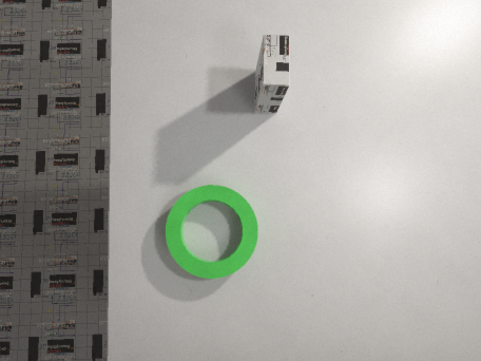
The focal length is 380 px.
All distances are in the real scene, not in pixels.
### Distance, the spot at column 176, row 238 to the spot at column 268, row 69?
0.225 m.

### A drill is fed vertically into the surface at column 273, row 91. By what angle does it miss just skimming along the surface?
0 deg.

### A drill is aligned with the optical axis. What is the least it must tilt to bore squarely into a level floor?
9 deg.

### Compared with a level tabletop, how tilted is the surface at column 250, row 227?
0 deg.

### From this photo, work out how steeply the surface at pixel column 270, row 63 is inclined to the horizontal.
0 deg.

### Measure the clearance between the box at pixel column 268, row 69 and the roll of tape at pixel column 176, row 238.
0.111 m.

